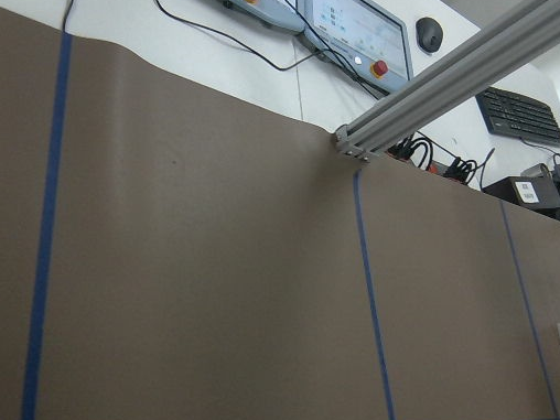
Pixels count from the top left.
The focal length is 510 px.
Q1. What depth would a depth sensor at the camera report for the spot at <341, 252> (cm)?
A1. Approx. 64.6 centimeters

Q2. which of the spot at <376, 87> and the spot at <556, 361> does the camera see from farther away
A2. The spot at <376, 87>

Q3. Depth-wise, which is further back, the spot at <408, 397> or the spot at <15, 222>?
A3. The spot at <408, 397>

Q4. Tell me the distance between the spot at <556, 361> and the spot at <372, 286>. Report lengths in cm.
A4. Approx. 41.0 centimeters

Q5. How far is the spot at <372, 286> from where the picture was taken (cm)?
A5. Approx. 65.4 centimeters

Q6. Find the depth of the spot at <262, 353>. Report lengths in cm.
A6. Approx. 52.2 centimeters

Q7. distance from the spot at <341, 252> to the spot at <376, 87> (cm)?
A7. Approx. 47.8 centimeters

